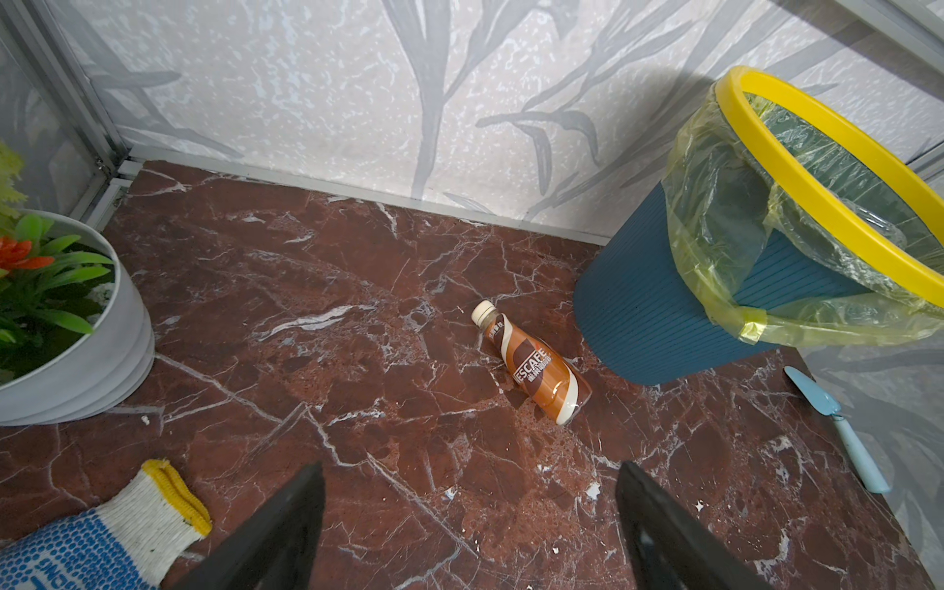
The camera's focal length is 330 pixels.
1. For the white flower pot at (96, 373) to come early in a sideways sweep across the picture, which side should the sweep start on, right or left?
Left
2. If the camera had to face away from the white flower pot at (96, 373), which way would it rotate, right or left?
Right
